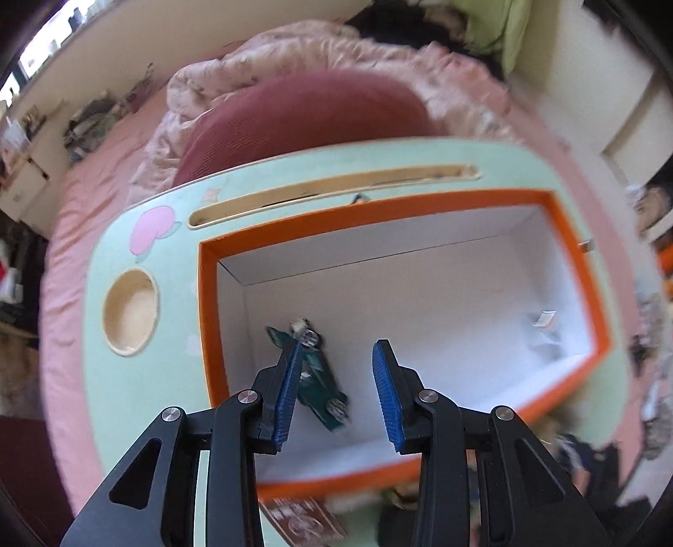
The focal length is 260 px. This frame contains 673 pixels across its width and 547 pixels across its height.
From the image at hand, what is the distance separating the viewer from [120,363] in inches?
6.51

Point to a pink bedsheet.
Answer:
(80, 219)

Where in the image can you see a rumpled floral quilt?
(303, 50)

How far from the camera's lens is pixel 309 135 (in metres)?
0.226

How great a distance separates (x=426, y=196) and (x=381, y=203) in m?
0.029

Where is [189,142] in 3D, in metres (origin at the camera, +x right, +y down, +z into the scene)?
(-0.190, -0.182, 0.262)

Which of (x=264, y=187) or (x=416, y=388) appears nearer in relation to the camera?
(x=416, y=388)

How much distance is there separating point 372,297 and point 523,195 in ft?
0.463

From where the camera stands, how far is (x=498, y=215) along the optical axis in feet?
0.548

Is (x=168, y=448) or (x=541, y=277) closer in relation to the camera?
(x=168, y=448)

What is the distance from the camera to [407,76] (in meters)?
0.378

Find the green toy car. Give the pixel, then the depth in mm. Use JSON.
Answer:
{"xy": [313, 374], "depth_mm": 159}

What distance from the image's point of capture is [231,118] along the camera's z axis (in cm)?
22.9

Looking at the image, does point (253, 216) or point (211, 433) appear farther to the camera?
point (253, 216)

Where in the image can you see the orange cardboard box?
(580, 269)

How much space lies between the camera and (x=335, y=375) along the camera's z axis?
16.6cm

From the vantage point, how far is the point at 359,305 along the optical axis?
180mm

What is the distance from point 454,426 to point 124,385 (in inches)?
9.74

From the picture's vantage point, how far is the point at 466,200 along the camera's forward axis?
0.148 metres

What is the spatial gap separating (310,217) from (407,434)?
11.4 centimetres

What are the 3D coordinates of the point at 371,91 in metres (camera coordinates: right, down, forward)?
(0.039, -0.209, 0.225)
